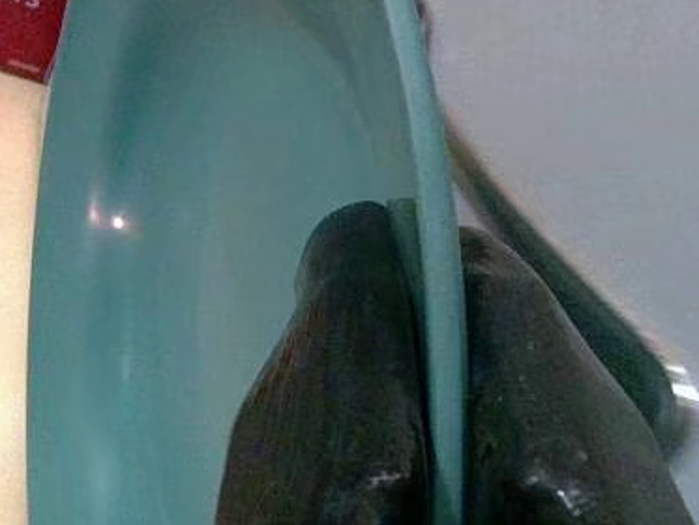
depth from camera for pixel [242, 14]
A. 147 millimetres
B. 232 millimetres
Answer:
A.
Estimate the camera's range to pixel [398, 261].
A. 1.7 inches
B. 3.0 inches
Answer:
B.
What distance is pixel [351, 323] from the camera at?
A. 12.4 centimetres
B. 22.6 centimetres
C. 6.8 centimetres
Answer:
C.
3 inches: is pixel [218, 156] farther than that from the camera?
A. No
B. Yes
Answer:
B.
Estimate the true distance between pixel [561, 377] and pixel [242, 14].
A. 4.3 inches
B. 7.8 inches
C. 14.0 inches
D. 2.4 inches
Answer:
A.
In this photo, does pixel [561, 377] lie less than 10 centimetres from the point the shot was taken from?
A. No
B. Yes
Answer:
B.
